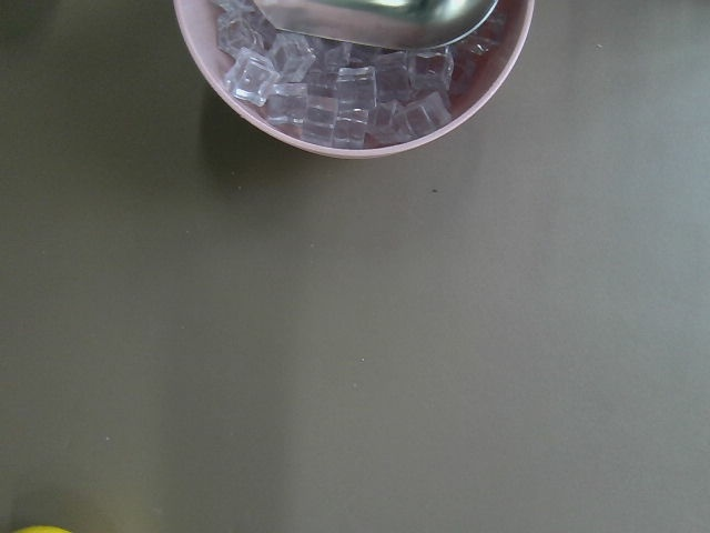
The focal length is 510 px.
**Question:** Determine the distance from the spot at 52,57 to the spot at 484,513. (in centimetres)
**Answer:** About 44.6 cm.

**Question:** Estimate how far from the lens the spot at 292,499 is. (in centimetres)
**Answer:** About 36.2 cm.

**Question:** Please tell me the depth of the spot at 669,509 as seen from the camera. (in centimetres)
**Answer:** About 37.0 cm.

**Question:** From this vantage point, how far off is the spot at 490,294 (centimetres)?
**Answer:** About 36.8 cm.

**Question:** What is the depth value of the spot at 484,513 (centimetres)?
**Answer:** About 36.6 cm.

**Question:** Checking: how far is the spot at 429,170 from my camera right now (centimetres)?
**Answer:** About 36.8 cm.

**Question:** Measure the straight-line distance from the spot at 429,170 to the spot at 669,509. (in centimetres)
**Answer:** About 30.1 cm.

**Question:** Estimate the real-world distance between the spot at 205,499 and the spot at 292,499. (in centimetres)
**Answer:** About 6.1 cm.

